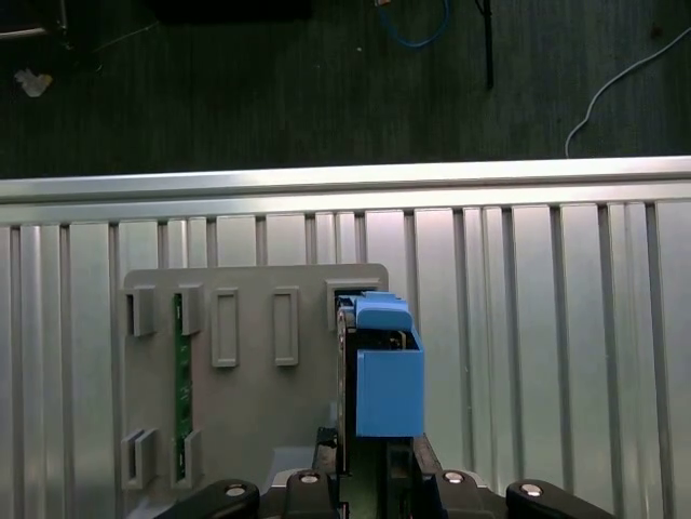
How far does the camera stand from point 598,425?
1.120 feet

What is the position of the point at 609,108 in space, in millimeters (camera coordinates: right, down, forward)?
(742, -440, 1190)

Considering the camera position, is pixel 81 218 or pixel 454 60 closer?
pixel 81 218

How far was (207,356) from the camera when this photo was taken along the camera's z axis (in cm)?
33.0

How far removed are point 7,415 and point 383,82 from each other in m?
1.103

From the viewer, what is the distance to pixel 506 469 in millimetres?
340

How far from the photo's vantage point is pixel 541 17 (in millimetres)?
1191

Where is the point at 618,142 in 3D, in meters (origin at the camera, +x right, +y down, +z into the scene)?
(0.765, -0.345, 1.187)

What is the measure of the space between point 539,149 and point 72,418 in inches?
47.76

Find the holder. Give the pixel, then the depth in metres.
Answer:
[254,422], 0.329 metres

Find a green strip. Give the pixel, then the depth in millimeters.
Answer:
(184, 373), 315 millimeters

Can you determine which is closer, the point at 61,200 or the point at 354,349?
the point at 354,349

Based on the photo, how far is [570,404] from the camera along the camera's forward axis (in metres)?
0.342

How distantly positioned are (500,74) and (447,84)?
6.07 inches

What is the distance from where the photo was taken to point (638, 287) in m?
0.344

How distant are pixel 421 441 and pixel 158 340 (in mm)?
260

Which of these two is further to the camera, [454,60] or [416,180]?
[454,60]

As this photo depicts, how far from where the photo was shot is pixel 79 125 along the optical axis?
3.771 feet

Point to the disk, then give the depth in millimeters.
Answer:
(383, 373), 120 millimeters

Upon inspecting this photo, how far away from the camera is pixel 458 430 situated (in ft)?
1.115
